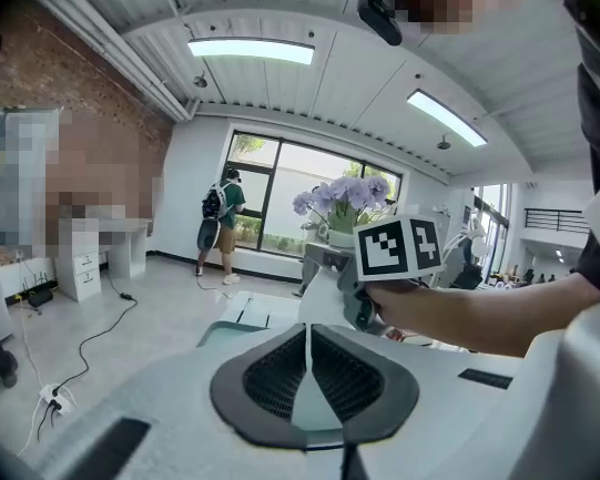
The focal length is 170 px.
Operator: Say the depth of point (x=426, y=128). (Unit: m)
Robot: Maybe 1.9 m.
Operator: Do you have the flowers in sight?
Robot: yep
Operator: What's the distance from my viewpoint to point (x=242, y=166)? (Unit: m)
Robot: Depth: 2.9 m.
